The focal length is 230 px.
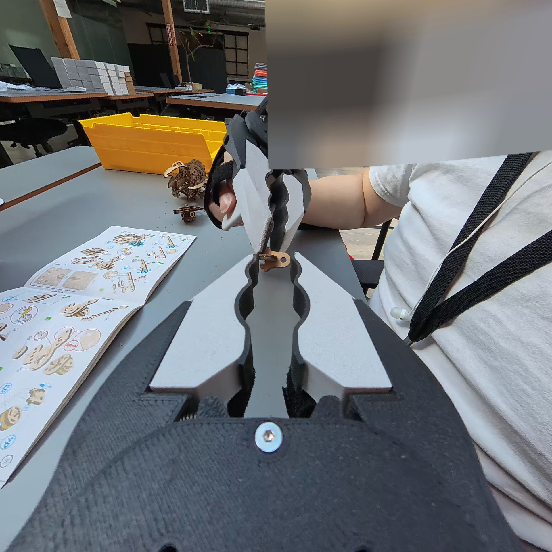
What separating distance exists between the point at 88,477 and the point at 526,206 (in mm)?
271

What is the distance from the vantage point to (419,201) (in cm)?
25.3

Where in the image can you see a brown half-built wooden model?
(188,179)

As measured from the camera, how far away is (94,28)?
4968 millimetres

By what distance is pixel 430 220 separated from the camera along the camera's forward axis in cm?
23.4

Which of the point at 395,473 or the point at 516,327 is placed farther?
the point at 516,327

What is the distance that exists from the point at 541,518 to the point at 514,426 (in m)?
0.084

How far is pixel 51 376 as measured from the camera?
0.601 ft

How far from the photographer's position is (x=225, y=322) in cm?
8.5

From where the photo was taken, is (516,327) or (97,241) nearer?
(516,327)

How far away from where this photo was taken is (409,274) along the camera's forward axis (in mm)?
250

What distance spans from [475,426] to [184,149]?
65.9 centimetres

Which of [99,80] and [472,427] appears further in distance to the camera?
[99,80]

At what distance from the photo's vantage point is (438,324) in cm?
20.6

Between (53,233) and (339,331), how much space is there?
456mm

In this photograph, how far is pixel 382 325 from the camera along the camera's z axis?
0.273 ft

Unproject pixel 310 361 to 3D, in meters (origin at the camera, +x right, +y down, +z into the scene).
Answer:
(0.010, 0.026, 0.070)

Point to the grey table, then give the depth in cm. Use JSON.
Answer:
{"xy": [89, 203], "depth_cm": 43.4}

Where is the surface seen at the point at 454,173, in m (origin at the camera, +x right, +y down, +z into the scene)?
(0.173, -0.100, 0.226)

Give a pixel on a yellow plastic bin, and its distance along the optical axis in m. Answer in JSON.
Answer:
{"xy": [149, 143], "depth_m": 0.535}
